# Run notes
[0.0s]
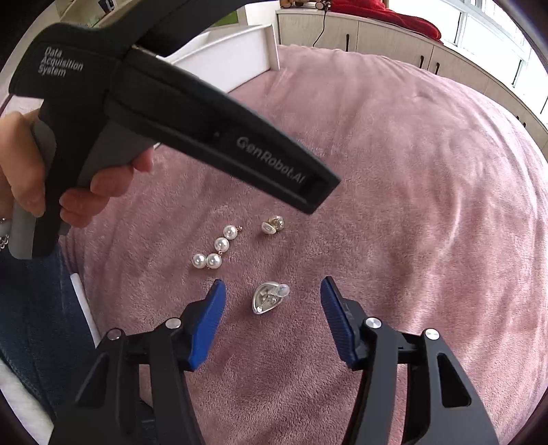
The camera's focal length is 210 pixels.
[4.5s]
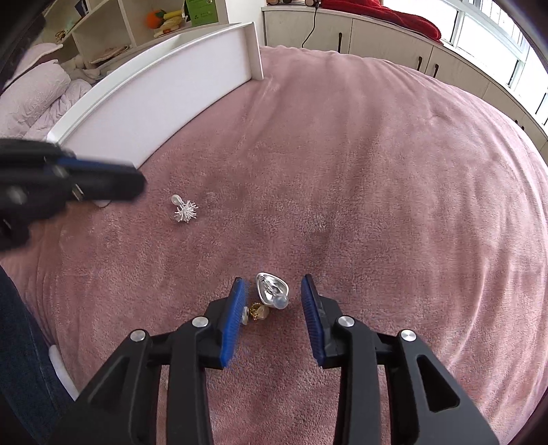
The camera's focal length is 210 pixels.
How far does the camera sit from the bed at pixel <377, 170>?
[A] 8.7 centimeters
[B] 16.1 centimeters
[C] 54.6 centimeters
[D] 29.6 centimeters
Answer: [B]
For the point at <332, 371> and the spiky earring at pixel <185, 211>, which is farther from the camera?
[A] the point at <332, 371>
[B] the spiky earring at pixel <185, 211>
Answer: [B]
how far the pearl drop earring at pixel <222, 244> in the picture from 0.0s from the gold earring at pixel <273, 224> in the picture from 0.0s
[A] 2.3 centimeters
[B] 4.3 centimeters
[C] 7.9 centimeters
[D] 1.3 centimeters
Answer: [B]
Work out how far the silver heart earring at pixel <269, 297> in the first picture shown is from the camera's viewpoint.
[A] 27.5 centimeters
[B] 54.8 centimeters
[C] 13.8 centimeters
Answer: [C]
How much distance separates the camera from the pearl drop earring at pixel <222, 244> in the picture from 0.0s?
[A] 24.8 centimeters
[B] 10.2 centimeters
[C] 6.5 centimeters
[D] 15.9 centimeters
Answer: [D]
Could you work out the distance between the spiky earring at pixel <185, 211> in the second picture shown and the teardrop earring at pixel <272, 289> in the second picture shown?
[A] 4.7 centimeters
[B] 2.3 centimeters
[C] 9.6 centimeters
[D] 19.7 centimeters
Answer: [C]
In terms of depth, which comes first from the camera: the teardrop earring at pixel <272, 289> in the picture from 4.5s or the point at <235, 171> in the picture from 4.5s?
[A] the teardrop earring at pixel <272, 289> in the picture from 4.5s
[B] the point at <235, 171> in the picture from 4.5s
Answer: [A]
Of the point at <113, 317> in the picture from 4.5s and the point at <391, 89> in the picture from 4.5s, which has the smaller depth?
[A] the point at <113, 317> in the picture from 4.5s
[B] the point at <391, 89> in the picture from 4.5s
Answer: [A]
